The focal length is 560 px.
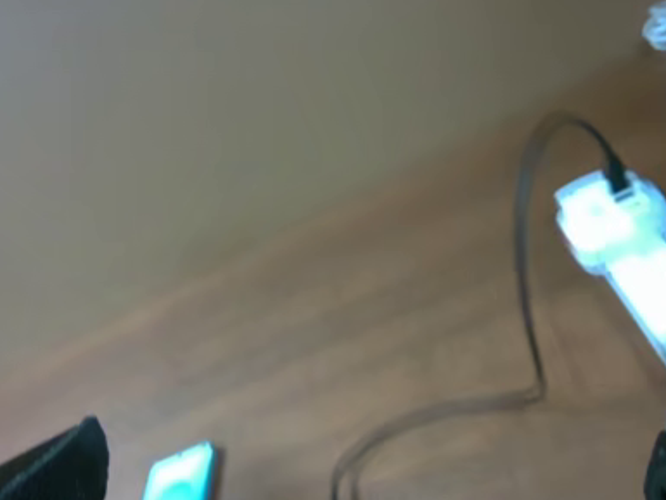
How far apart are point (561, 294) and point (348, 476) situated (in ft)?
0.677

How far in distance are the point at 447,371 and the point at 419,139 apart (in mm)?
336

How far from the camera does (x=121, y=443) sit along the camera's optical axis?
56.4cm

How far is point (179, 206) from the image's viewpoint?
2.291ft

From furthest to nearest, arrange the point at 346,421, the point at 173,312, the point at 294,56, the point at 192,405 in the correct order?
the point at 173,312 > the point at 294,56 > the point at 192,405 > the point at 346,421

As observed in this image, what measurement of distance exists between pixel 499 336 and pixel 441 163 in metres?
0.284

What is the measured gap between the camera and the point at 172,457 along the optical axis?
19.58 inches

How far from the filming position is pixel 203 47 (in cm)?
59.3

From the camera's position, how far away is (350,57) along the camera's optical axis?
1.994ft

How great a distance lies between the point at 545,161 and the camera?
54.8 centimetres

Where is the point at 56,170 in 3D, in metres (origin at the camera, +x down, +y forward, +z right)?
(-0.091, 0.662, -0.313)

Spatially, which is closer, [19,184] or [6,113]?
[6,113]

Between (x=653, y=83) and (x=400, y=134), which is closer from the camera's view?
(x=653, y=83)

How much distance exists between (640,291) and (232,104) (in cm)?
45.8

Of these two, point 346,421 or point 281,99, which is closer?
point 346,421

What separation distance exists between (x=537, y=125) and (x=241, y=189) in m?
0.353

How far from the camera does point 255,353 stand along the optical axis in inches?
22.13

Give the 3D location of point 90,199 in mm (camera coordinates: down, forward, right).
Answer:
(-59, 687, -284)

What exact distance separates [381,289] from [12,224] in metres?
0.463

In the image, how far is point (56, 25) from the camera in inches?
22.55

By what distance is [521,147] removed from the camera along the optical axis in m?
0.588

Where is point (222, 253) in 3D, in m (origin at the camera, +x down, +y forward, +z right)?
(0.004, 0.740, -0.141)

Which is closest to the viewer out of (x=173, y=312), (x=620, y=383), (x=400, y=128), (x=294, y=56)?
(x=620, y=383)
